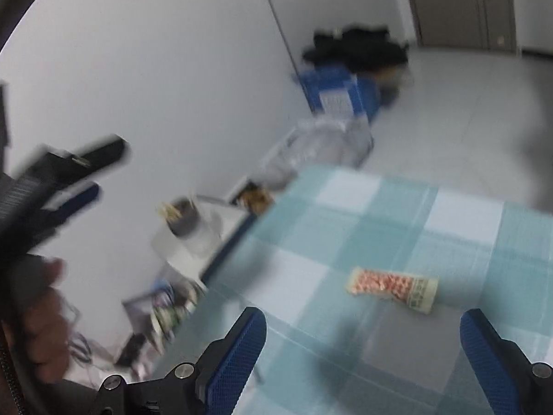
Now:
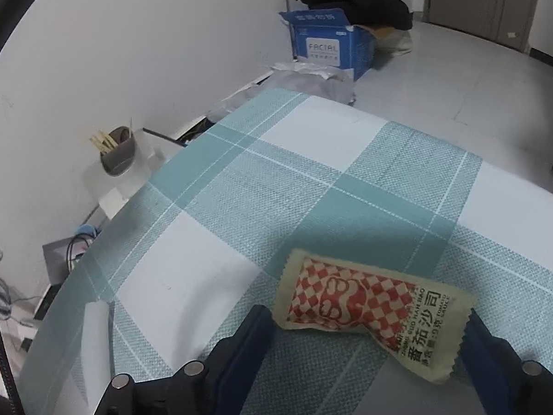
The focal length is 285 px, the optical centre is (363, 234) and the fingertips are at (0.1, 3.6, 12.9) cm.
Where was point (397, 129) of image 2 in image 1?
[388, 182]
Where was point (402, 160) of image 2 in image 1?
[392, 200]
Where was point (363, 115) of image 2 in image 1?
[367, 177]
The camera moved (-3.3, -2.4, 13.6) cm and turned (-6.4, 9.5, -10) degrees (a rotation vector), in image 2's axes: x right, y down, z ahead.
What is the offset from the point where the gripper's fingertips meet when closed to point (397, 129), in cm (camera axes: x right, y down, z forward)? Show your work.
Match in image 1: (388, 182)
Lens distortion: small
Corrected for the turn = (388, 182) rotated by (6.4, -9.5, 10) degrees = (353, 150)
Parallax in x = 353 - 397 = -44 px
Pixels from centre = 353 - 363 = -10 px
Depth = (focal length · move right - pixels from centre · move ahead) / parallax = (285 · (-3.3) - (-10) · 13.6) / (-44) = (-940.5 - (-136)) / (-44) = -804.5 / (-44) = 18.3 cm
Right of the camera ≈ 2.3 cm
Down from the camera ≈ -7.1 cm
From the fingertips = (right, down, depth) - fingertips = (2.3, -7.1, 18.3) - (0.1, 3.6, 12.9) = (2.2, -10.7, 5.4) cm
Between the fingers? no
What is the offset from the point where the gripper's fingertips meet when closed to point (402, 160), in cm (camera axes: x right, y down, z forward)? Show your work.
Match in image 1: (392, 200)
Lens distortion: small
Corrected for the turn = (392, 200) rotated by (6.4, -9.5, 10) degrees = (353, 169)
Parallax in x = 353 - 402 = -49 px
Pixels from centre = 353 - 363 = -10 px
Depth = (focal length · move right - pixels from centre · move ahead) / parallax = (285 · (-3.3) - (-10) · 13.6) / (-49) = (-940.5 - (-136)) / (-49) = -804.5 / (-49) = 16.4 cm
Right of the camera ≈ 2.3 cm
Down from the camera ≈ -4.4 cm
From the fingertips = (right, down, depth) - fingertips = (2.3, -4.4, 16.4) - (0.1, 3.6, 12.9) = (2.2, -8.0, 3.5) cm
Between the fingers? no
